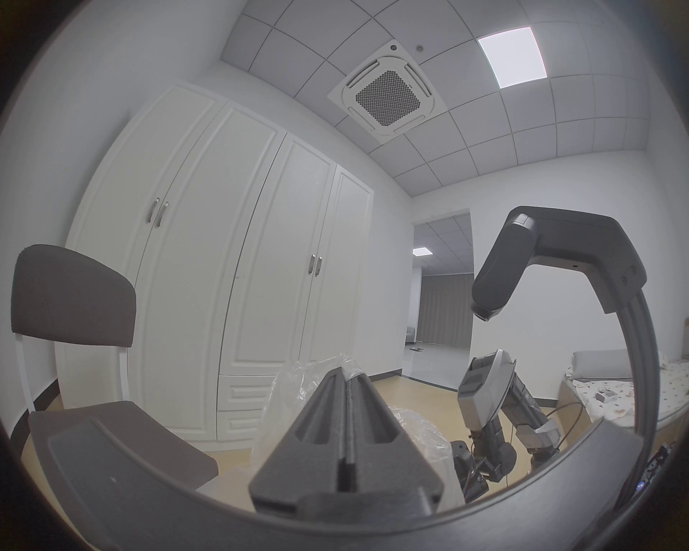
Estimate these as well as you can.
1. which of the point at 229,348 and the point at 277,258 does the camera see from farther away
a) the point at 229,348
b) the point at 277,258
b)
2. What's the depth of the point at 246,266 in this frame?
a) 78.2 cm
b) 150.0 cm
a)
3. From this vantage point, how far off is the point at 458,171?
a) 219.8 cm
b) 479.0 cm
a)
